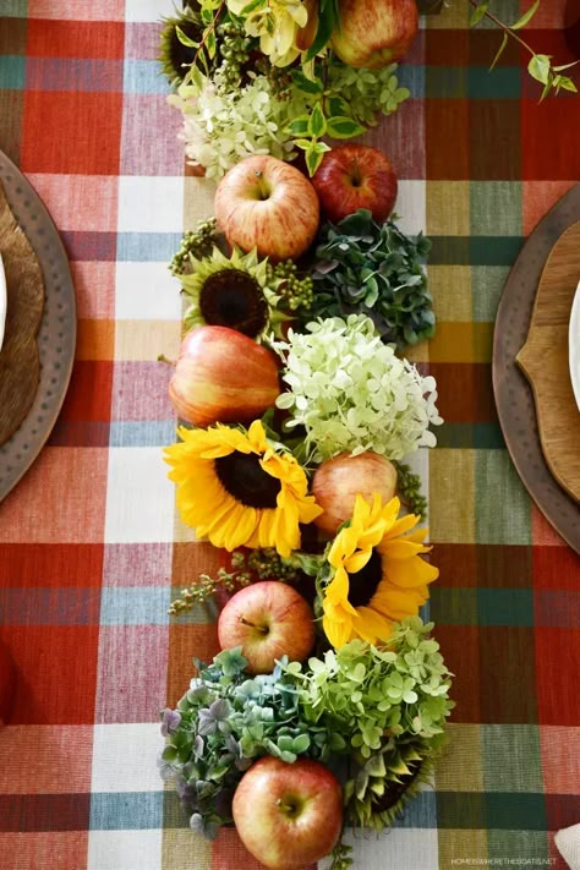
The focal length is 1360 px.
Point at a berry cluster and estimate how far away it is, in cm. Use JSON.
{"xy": [208, 589], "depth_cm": 102.7}
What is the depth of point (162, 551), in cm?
105.7
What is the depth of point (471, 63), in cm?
110.8
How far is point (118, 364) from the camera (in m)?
1.08
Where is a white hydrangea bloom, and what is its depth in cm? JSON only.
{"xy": [355, 392], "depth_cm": 95.2}
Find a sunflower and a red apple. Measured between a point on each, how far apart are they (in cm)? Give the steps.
Sunflower: at (240, 488), depth ≈ 98.7 cm
Red apple: at (223, 377), depth ≈ 98.7 cm
Gap across the image ≈ 8.2 cm
Depth gap = 98.7 - 98.7 = 0.0 cm
Straight-line distance = √(gap across the image² + depth gap²) = √(8.2² + 0.0²) = 8.2 cm
